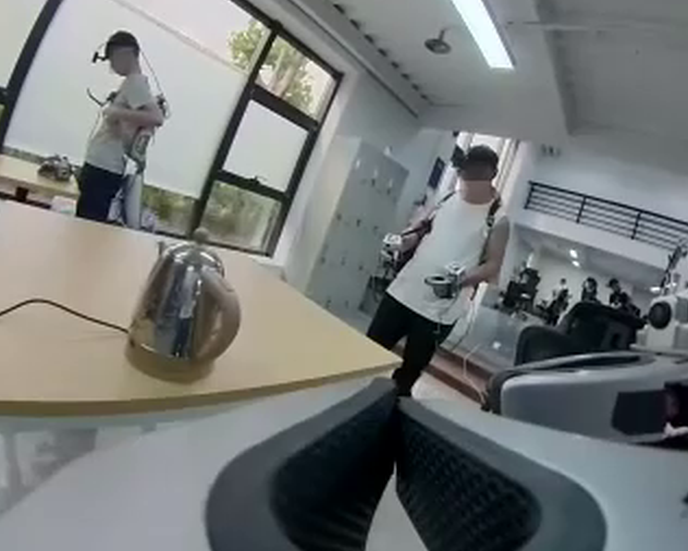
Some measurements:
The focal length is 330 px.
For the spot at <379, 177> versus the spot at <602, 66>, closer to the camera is the spot at <602, 66>.
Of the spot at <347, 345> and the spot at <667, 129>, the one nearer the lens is the spot at <347, 345>.
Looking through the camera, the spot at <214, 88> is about 2.55 m away.
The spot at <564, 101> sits 2.25 m from the camera.
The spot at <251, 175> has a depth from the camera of 3.13 m.
